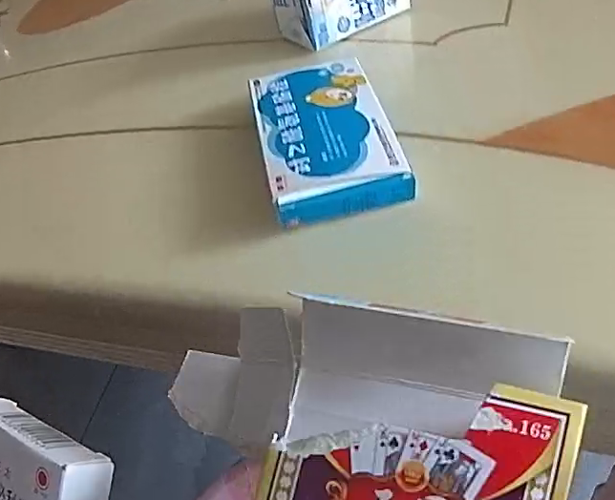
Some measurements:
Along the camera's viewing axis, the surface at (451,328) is 11.8 cm out.
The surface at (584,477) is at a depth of 58.2 cm.
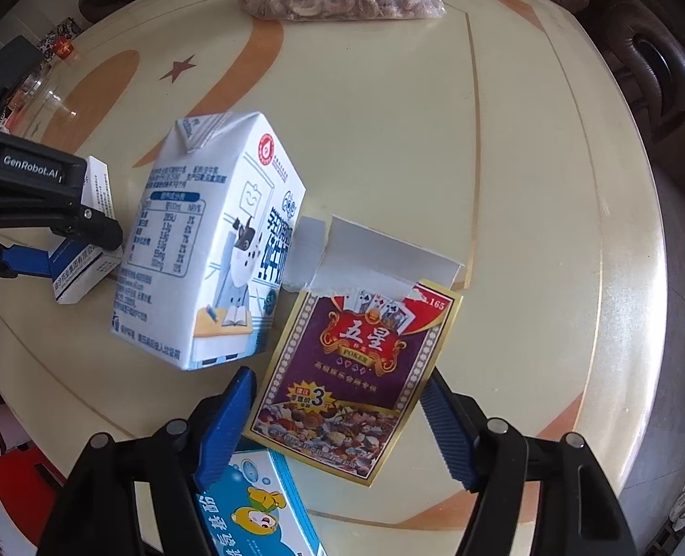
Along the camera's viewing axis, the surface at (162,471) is 4.8 cm out.
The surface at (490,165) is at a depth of 14.5 cm.
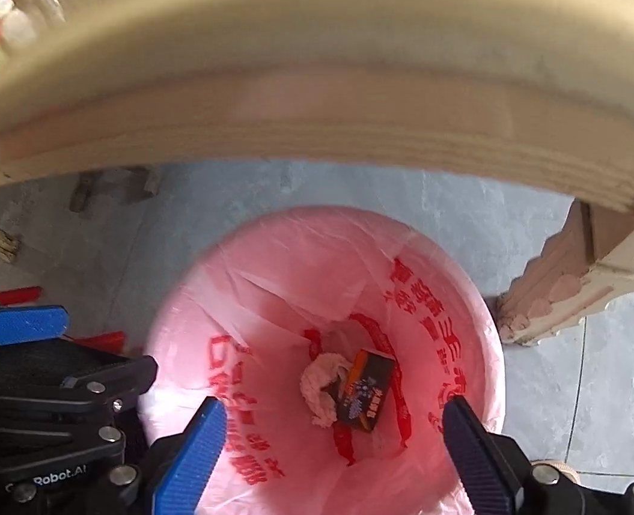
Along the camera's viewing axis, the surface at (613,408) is 37.4 cm out.
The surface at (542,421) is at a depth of 39.7 cm.
